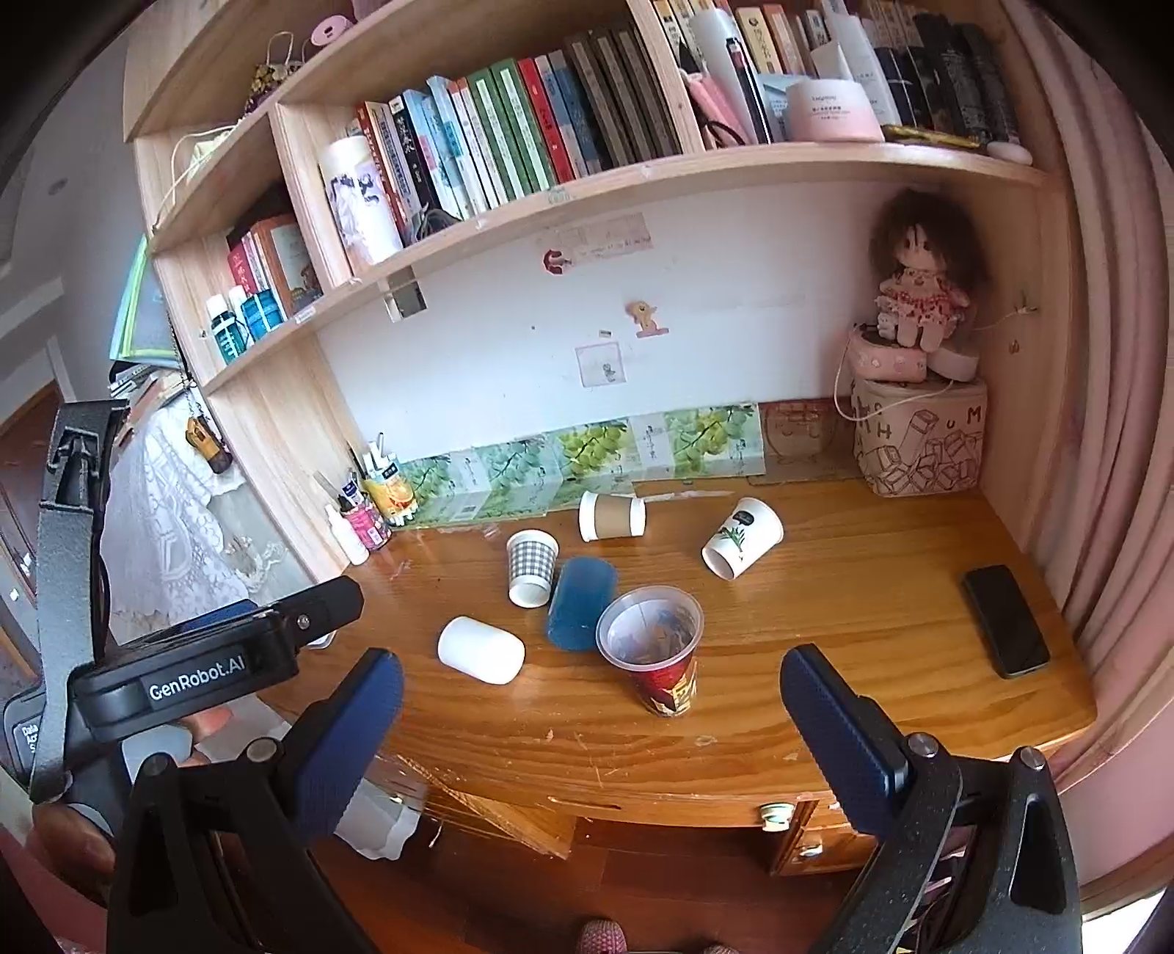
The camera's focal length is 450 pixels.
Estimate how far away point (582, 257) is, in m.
0.59
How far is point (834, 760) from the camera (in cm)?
8.1
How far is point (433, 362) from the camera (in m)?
0.75
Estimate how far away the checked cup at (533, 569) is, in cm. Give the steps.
Actual size: about 10.5 cm
Endpoints: (533, 529), (533, 608)
Size in the image = 608 - 529 = 79 px
Depth = focal length * actual size / size in the image = 450 * 10.5 / 79 = 59.8 cm
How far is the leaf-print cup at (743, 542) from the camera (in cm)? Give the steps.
Actual size: about 6.1 cm
Endpoints: (723, 522), (759, 558)
Size in the image = sqrt((759 - 723)^2 + (558 - 522)^2) = 51 px
Depth = focal length * actual size / size in the image = 450 * 6.1 / 51 = 53.8 cm
